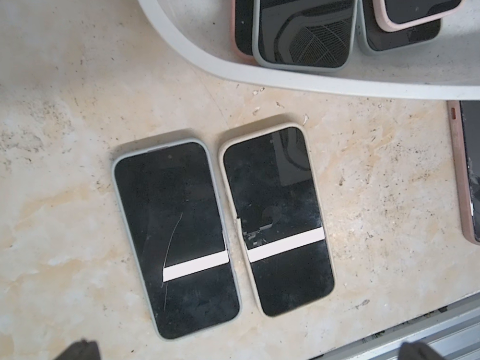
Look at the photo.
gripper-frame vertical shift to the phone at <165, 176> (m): down 0.029
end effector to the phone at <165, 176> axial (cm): 15.0
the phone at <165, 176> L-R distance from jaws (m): left 0.053
